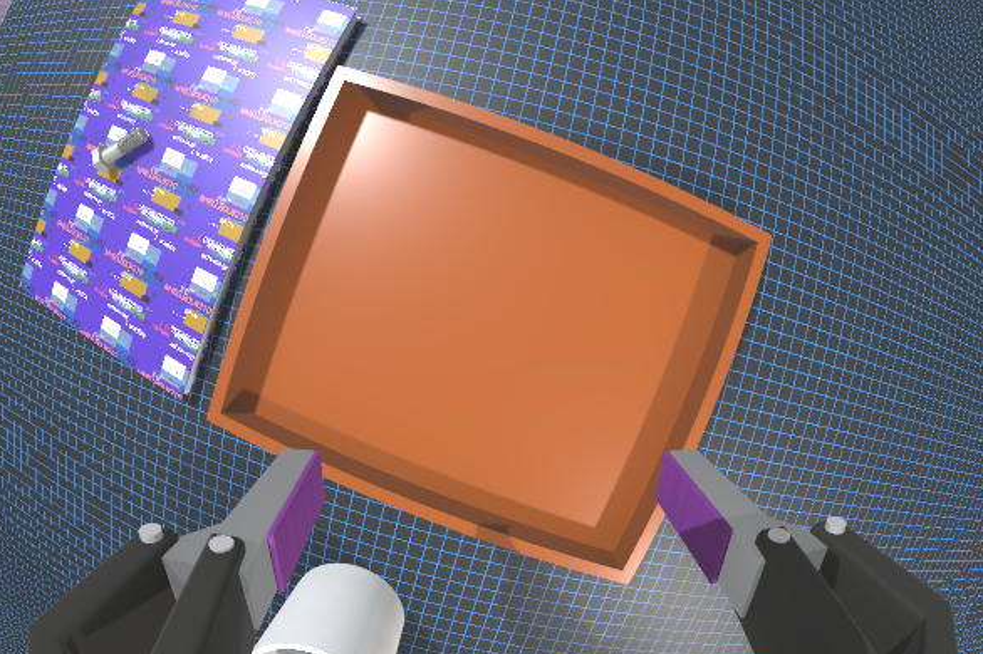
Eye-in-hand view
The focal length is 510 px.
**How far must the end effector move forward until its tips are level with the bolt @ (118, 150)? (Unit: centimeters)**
14.6 cm

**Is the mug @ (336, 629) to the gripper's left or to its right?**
left

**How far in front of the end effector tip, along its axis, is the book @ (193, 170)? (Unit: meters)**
0.152 m

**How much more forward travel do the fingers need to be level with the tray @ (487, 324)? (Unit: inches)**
5.4 in

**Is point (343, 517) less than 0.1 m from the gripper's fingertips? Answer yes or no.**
no

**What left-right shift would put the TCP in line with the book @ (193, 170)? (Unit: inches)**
left by 6.2 in

